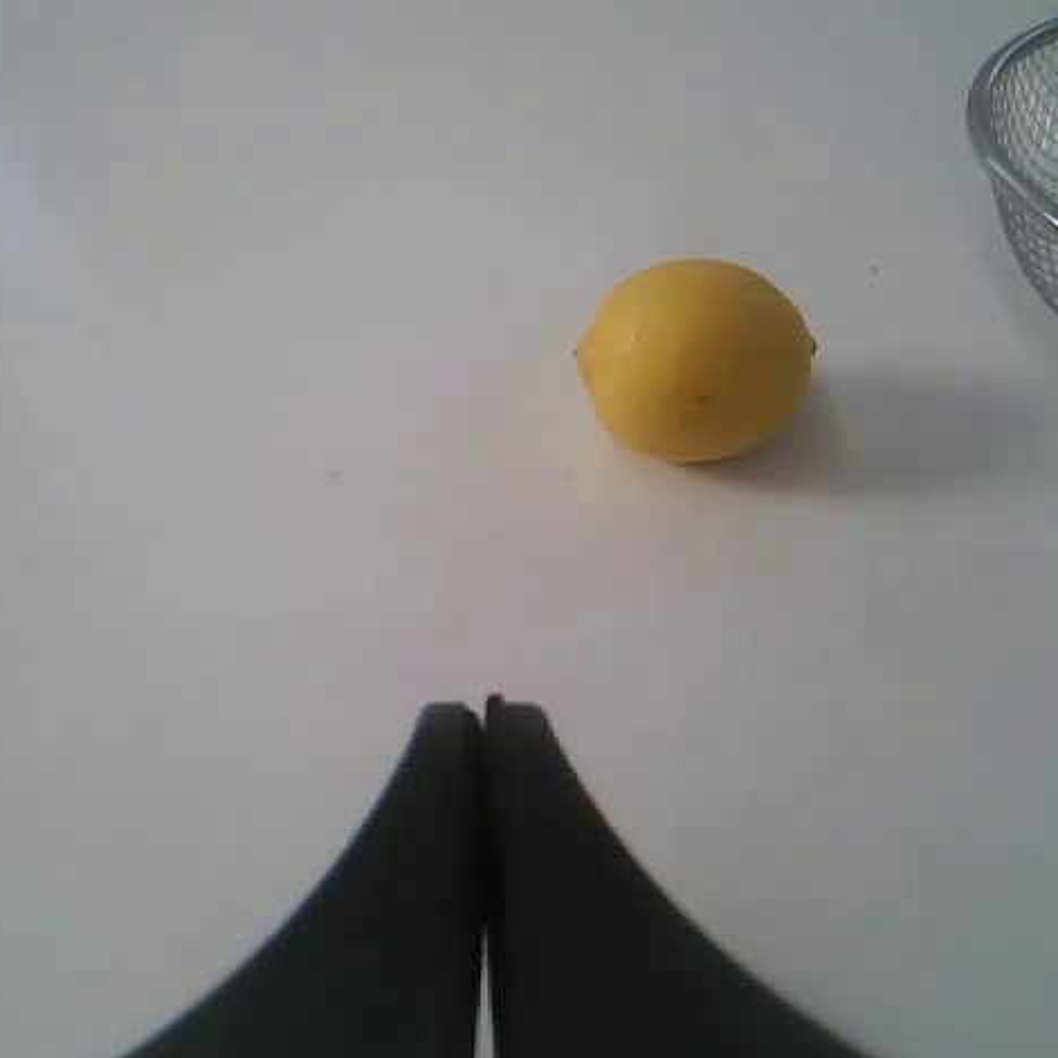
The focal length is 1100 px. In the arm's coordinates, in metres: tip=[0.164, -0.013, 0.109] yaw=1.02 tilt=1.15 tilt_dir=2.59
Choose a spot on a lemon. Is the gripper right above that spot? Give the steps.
Lemon: pixel (695, 360)
Spot straight below the gripper: below the picture
Offset right in the picture ≈ 0.056 m
Offset up in the picture ≈ 0.160 m
Picture right, in the arm's axes = (cos(yaw), sin(yaw)) = (cos(1.02), sin(1.02)) = (0.523, 0.852)
Picture up, in the arm's axes = (-sin(yaw), cos(yaw)) = (-0.852, 0.523)
Move = offset right × picture right + offset up × picture up = 0.056 × (0.523, 0.852) + 0.160 × (-0.852, 0.523) = (-0.107, 0.131) m
Goal = tip + move = (0.164, -0.013) + (-0.107, 0.131) = (0.057, 0.118) m
Distance to move = √((-0.107)² + 0.131²) = 0.169 m
Lined up (within 0.02 m)? 0.169 ≥ 0.02, so no
